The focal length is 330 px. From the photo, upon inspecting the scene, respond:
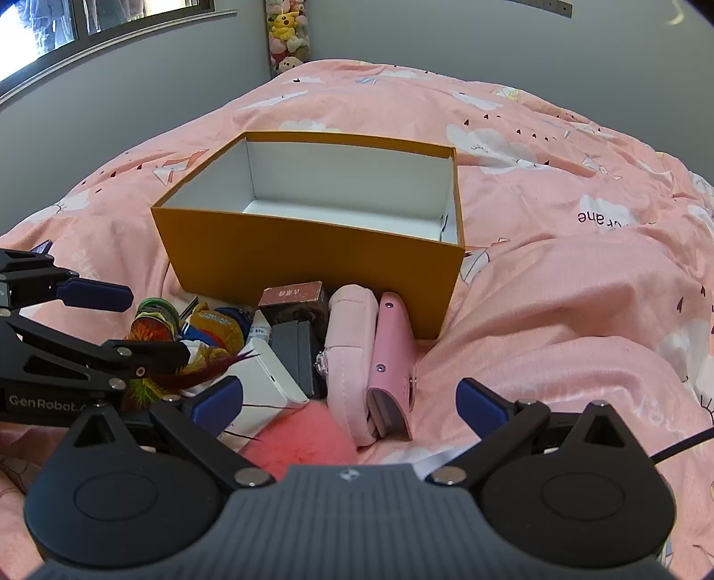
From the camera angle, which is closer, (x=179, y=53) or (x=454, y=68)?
(x=179, y=53)

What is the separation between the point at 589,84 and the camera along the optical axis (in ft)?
3.968

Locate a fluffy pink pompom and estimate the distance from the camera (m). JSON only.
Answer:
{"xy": [299, 440], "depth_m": 0.192}

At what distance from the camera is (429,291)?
0.903 feet

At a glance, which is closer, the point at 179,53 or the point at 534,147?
the point at 534,147

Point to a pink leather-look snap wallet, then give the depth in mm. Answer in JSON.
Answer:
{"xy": [395, 357], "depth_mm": 235}

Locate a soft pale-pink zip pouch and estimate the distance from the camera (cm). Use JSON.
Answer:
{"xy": [350, 353], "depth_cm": 22.8}

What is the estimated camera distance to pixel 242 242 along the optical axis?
28.5 cm

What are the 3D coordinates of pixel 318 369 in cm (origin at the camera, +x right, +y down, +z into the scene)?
(-2.4, 5.1, 24.1)

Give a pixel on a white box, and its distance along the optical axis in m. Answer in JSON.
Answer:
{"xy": [263, 379], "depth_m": 0.197}

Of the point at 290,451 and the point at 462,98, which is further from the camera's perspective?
the point at 462,98

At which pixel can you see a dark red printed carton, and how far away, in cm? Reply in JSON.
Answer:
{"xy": [292, 301], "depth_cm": 27.1}

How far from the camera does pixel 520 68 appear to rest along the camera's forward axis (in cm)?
135.4

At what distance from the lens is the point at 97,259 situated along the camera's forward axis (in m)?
0.280

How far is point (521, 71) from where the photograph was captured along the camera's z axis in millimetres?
1364

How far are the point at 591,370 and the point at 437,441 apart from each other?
119 millimetres

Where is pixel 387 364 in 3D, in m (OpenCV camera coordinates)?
(0.024, 0.044, 0.224)

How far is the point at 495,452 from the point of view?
0.201ft

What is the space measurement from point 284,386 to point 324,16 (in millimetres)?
2281

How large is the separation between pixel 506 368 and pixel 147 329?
0.830 feet

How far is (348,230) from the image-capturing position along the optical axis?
25.2 cm

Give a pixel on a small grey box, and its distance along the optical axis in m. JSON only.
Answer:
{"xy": [295, 353], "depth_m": 0.250}

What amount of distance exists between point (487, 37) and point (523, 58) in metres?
0.231
